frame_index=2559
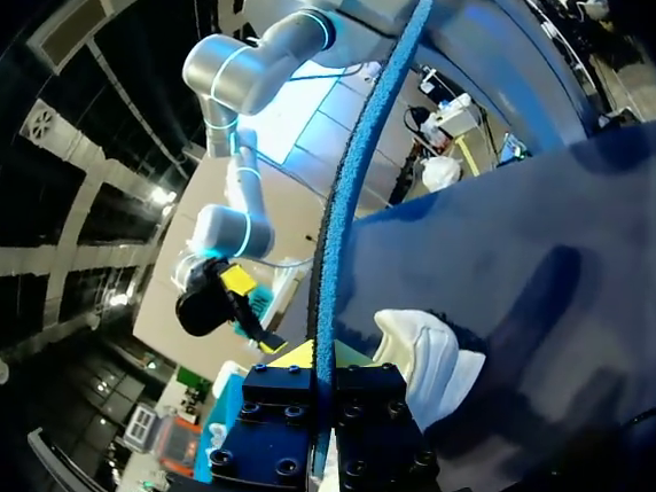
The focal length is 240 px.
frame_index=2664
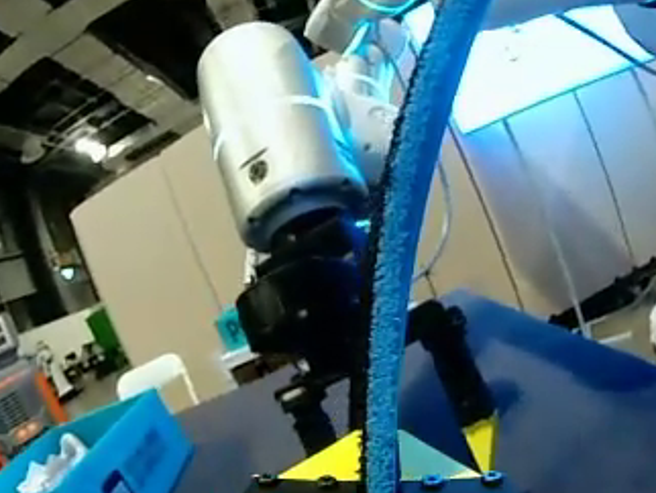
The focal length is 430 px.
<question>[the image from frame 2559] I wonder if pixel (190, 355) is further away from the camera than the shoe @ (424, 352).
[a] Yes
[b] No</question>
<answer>a</answer>
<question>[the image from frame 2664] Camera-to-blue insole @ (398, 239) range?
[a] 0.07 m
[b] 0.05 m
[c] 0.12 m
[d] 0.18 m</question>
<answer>a</answer>
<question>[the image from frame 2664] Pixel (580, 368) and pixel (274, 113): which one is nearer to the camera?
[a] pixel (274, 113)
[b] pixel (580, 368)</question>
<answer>a</answer>
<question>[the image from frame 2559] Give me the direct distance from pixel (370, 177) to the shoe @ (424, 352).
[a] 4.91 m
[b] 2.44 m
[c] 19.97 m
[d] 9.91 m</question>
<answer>b</answer>
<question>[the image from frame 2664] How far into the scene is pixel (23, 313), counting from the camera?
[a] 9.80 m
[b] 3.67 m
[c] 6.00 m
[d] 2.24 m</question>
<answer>c</answer>
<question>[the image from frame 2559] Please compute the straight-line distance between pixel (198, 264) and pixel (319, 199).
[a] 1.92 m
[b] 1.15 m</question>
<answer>a</answer>
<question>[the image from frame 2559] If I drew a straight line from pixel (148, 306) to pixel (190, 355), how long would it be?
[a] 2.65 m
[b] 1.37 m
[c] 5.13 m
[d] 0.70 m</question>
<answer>d</answer>
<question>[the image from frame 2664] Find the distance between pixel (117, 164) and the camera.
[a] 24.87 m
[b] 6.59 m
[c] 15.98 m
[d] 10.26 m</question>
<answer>b</answer>
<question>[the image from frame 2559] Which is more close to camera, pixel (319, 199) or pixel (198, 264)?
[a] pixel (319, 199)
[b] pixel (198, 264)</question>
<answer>b</answer>
